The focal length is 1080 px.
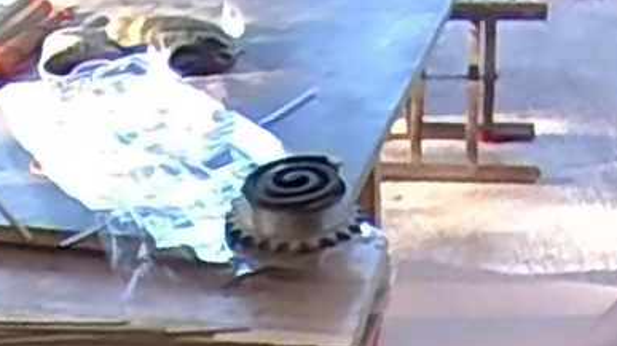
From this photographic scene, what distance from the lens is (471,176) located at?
1781mm

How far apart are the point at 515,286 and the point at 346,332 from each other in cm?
86.5

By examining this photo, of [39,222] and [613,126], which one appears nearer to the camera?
[39,222]

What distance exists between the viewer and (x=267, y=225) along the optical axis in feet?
2.214

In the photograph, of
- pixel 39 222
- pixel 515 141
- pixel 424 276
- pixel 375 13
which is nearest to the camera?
pixel 39 222

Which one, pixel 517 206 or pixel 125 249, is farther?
pixel 517 206

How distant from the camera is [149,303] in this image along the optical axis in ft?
2.139

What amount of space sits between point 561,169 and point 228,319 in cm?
127.2

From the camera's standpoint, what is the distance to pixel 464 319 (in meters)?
1.303

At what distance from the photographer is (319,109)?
0.907 metres

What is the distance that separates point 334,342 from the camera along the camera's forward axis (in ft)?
2.018

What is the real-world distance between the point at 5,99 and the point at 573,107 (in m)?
1.392

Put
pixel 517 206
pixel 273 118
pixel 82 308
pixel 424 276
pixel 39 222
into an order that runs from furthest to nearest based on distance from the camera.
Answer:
pixel 517 206, pixel 424 276, pixel 273 118, pixel 39 222, pixel 82 308

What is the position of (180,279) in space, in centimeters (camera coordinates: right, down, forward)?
(-8.0, 6.7, 67.0)

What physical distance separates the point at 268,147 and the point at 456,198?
96.0 cm

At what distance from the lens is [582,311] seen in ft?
4.485

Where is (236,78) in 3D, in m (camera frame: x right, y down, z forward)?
(-0.066, -0.087, 0.989)

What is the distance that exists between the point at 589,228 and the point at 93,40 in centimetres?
88.4

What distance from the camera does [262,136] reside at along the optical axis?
2.711 feet

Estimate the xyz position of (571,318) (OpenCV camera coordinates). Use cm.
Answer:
(32.0, 17.7, 134.5)

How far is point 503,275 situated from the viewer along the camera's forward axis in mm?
1486

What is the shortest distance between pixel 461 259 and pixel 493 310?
194 mm

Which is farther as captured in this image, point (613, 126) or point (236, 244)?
point (613, 126)
